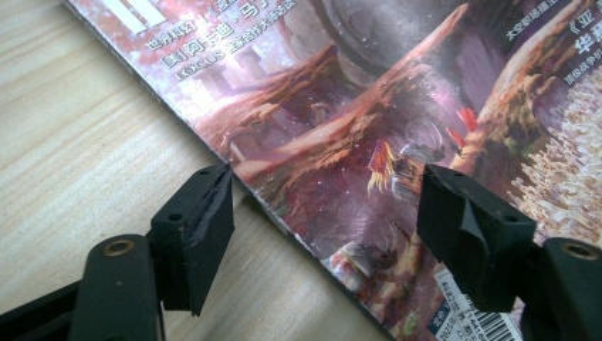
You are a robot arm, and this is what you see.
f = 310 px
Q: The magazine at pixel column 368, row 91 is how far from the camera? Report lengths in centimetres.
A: ~12.9 centimetres
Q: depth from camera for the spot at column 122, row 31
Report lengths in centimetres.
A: ~12.1 centimetres
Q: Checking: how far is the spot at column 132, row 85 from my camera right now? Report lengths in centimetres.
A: ~11.8 centimetres
